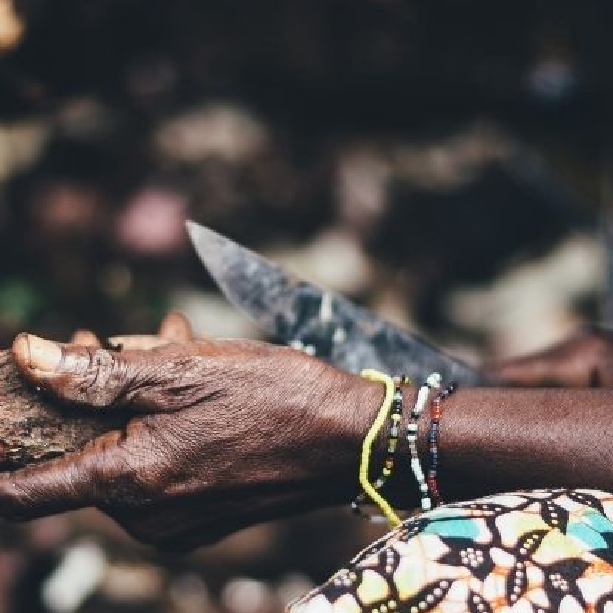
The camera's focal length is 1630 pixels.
the knife @ (x=318, y=315) → the beaded bracelet @ (x=372, y=443) length:
4.2 inches.
the knife @ (x=318, y=315) camera range:
28.7 inches.
